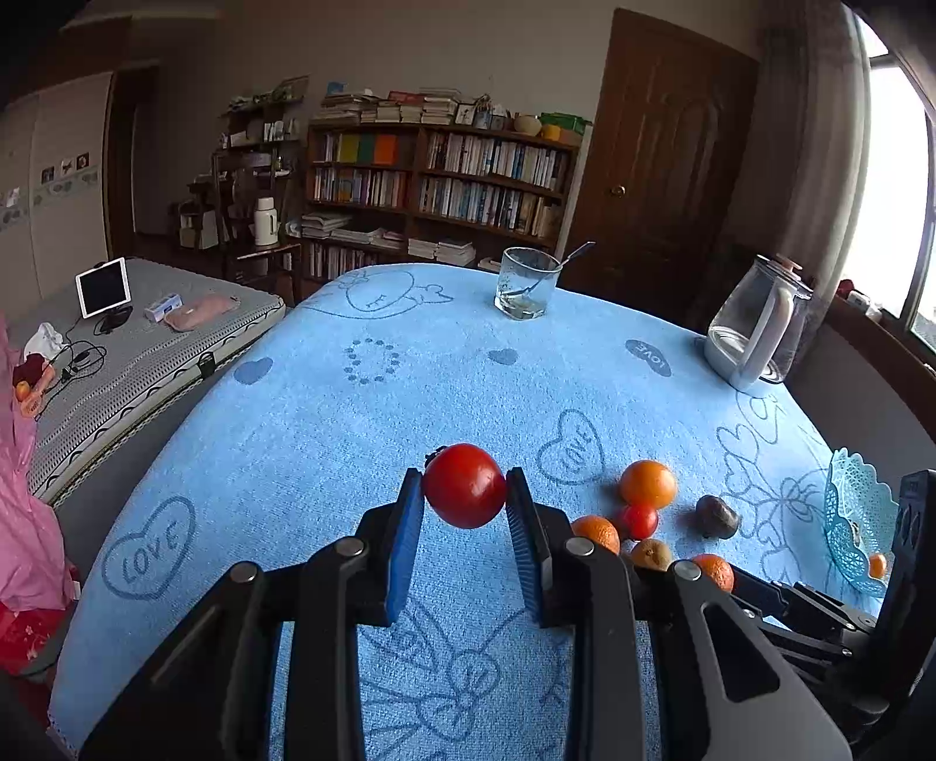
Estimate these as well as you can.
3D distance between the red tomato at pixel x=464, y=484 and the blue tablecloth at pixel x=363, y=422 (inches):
6.4
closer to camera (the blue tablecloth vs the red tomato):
red tomato
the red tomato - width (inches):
1.0
